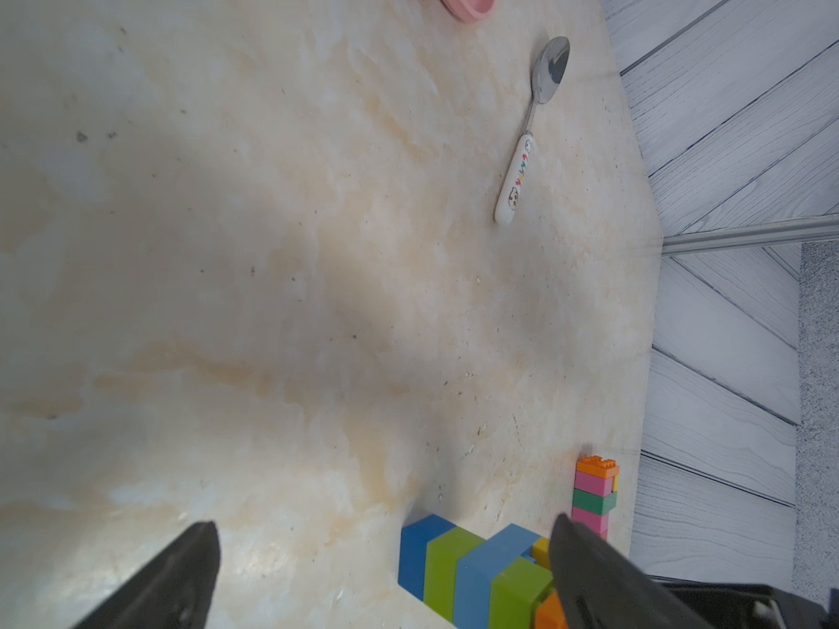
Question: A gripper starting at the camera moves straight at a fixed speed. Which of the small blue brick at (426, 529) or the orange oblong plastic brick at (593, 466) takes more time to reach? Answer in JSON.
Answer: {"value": "the orange oblong plastic brick"}

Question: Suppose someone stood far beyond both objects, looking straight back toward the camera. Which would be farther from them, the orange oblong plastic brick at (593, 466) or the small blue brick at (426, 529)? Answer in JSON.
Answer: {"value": "the small blue brick"}

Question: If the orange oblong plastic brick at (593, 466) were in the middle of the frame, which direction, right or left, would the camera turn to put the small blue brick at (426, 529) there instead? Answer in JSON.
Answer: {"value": "left"}

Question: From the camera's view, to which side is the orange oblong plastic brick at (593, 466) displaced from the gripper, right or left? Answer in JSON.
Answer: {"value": "right"}

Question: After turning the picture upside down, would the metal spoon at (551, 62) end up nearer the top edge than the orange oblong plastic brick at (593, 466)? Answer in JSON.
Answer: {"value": "no"}

